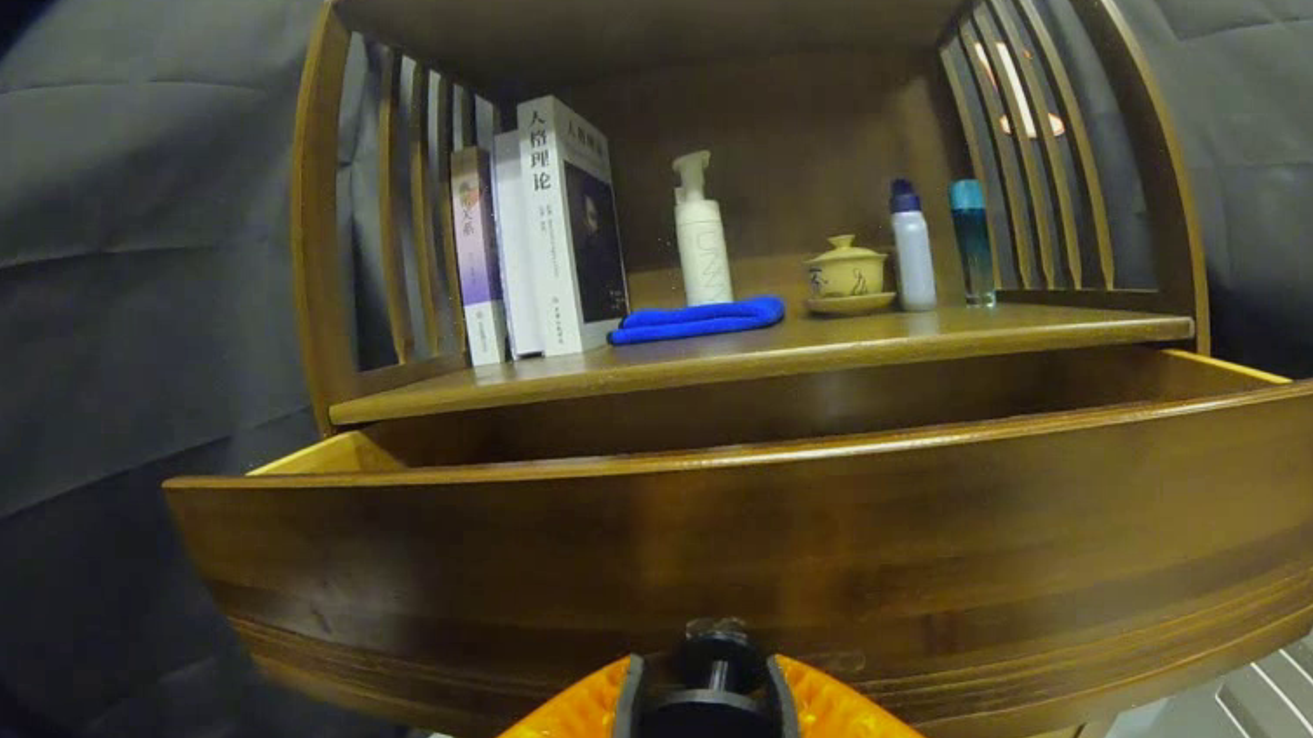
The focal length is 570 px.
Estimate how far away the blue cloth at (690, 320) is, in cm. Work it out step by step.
True size ≈ 14.3 cm
Endpoints: (614, 329), (784, 310)
Size in the image = √((784 - 614)² + (329 - 310)²) = 171 px
Depth = focal length × true size / size in the image = 570 × 14.3 / 171 = 47.7 cm
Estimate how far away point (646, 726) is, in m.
0.118
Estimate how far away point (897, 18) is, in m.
0.408
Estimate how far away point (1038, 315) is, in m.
0.303
